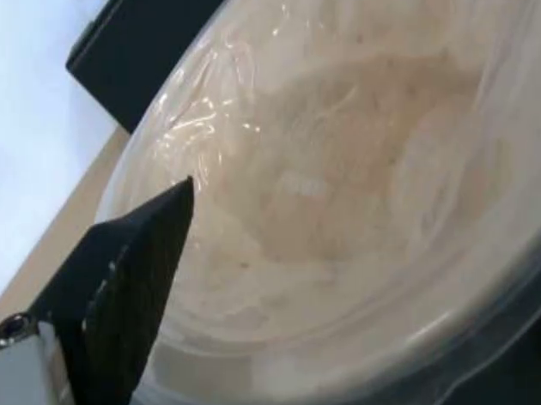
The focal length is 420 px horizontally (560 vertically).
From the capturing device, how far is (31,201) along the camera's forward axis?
62.8 cm

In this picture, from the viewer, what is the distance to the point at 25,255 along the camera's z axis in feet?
2.11

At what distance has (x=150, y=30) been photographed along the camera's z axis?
46.8 cm

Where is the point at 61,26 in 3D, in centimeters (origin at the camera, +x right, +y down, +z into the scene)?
(-27.3, -17.5, 58.7)

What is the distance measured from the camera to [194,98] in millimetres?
206

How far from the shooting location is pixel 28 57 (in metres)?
0.58

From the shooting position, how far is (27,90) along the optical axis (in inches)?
23.37

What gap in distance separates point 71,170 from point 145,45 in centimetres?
23.9

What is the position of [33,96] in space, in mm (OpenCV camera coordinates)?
(-313, -106, 597)

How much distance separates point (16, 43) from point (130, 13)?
8.45 inches

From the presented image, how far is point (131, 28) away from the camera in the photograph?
0.46 metres

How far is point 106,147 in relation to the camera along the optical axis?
618 millimetres

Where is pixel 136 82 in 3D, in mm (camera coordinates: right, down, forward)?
(-144, -98, 476)

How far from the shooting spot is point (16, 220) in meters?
0.63
